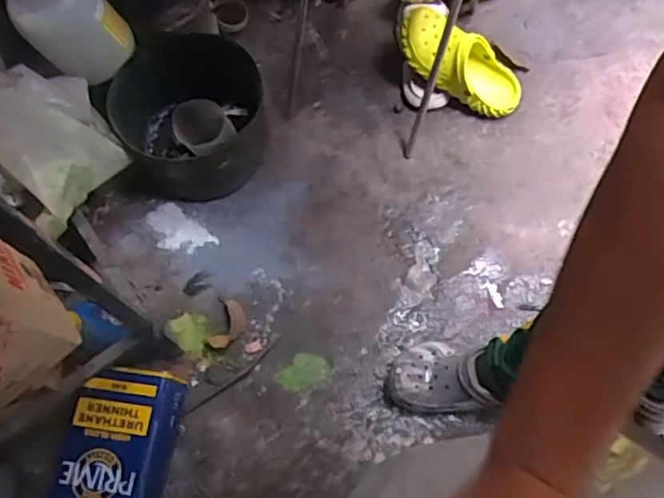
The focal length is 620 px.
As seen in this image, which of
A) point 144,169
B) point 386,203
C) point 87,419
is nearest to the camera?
point 87,419

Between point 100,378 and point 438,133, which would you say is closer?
point 100,378

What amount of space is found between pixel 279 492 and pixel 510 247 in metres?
0.65

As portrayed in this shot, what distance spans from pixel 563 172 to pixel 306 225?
21.50 inches

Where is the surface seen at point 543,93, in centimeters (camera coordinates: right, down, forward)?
(46.6, -34.3, 136.3)

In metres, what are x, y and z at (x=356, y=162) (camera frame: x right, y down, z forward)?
(0.052, -0.186, 1.326)

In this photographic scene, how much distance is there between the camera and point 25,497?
1082 mm

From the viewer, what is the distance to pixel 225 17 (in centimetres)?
145.9

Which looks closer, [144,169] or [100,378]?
[100,378]

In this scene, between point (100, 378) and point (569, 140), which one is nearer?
point (100, 378)

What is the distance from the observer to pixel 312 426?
113.7cm

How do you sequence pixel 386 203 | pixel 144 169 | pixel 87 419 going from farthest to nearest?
pixel 386 203 > pixel 144 169 > pixel 87 419

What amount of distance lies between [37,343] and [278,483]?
0.50m

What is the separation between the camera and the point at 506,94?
4.325ft

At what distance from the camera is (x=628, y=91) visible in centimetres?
133.8

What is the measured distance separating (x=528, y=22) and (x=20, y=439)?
4.504ft

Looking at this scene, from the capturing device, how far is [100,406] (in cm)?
104.0

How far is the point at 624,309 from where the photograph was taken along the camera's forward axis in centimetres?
37.1

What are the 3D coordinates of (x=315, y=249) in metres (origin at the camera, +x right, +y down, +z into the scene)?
(-0.034, 0.001, 1.270)

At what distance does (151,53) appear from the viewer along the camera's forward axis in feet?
4.03

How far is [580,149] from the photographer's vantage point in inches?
50.77

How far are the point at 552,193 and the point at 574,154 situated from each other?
96mm

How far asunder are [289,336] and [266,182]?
0.33 meters
